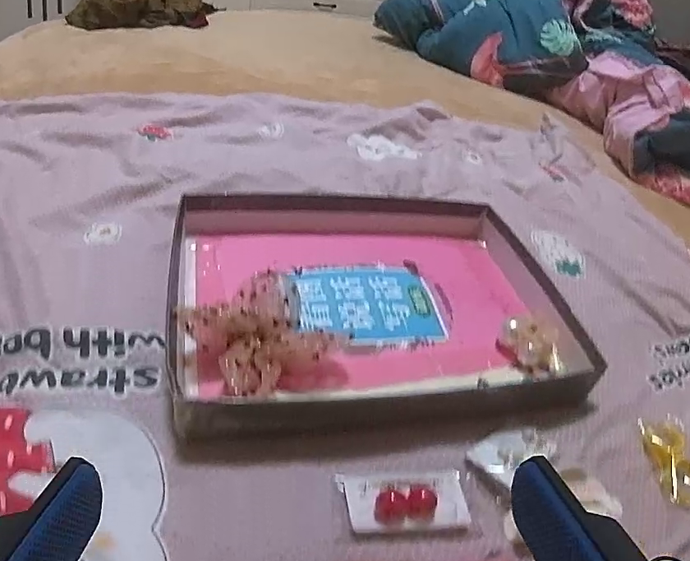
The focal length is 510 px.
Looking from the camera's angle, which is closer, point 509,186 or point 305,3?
point 509,186

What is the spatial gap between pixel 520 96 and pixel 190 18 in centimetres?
92.5

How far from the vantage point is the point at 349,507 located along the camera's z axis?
0.257 metres

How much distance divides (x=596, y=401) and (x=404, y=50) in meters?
1.224

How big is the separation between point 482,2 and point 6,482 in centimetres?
138.1

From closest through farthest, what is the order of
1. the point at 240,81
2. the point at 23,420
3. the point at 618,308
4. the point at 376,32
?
the point at 23,420, the point at 618,308, the point at 240,81, the point at 376,32

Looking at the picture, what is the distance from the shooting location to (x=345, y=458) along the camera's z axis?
28.6cm

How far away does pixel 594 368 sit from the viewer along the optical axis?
0.334 metres

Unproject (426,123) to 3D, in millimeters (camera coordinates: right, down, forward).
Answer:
(123, -233, 722)

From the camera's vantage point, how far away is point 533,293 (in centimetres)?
43.3

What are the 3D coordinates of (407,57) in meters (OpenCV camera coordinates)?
(0.173, -0.598, 1.258)

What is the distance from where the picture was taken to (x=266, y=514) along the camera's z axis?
0.247 m

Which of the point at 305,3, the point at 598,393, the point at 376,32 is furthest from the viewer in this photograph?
the point at 305,3

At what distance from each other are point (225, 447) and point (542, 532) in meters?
0.221

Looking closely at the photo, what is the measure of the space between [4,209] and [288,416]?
352mm

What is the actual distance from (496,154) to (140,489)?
647mm

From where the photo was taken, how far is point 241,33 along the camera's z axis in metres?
1.206

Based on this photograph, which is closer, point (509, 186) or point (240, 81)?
point (509, 186)

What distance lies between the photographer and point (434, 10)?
4.120ft

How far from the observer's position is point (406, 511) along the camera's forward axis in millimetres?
249

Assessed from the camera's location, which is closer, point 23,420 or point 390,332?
point 23,420

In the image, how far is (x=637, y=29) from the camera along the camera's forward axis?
1.153m

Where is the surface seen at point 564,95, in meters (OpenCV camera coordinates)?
(0.537, -0.454, 1.094)
